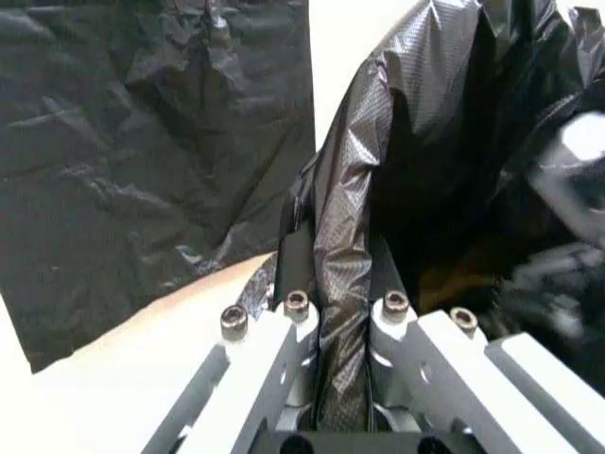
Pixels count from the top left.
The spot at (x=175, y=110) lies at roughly 11.9 inches from the camera.
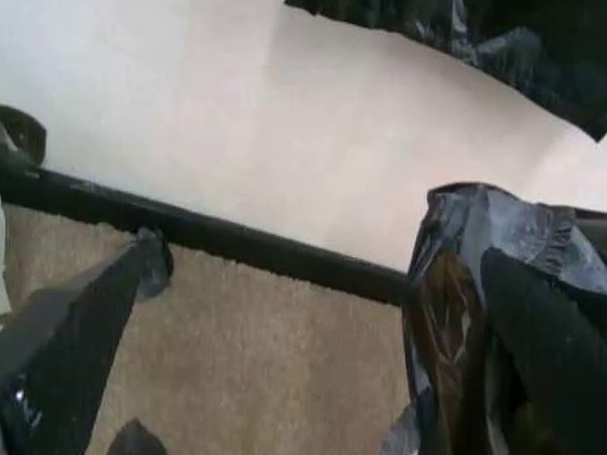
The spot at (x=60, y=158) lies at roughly 18.6 inches from the camera.
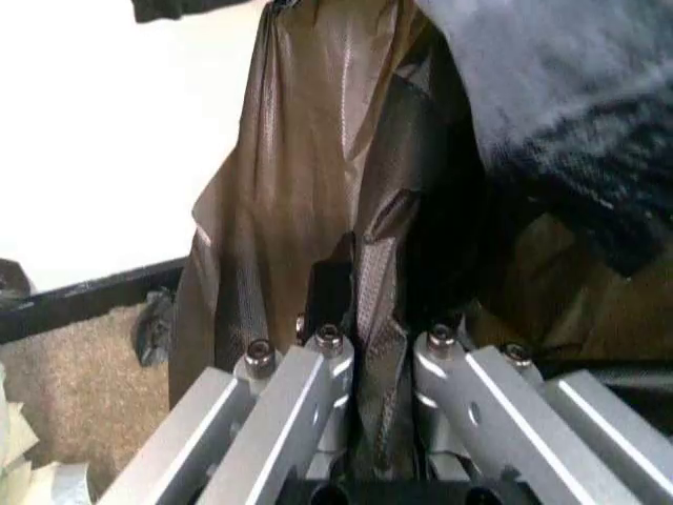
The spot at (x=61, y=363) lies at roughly 16.5 inches from the camera.
